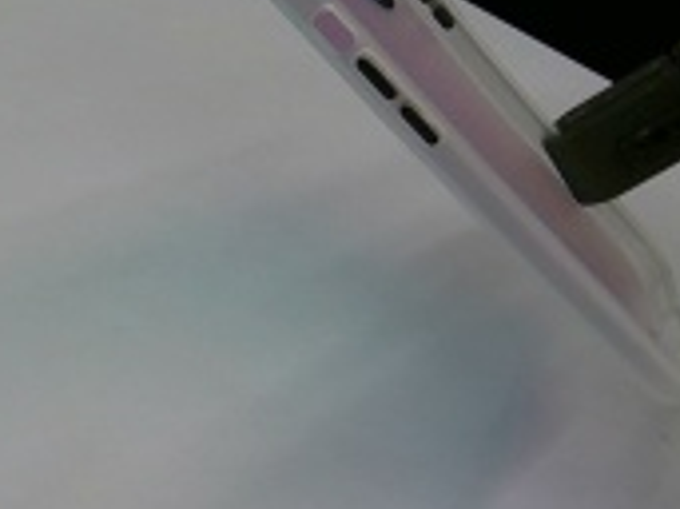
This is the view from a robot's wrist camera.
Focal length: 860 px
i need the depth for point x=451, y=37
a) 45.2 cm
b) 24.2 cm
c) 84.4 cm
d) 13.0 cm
b)
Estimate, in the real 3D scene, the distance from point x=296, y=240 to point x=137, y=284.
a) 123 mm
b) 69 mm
b)
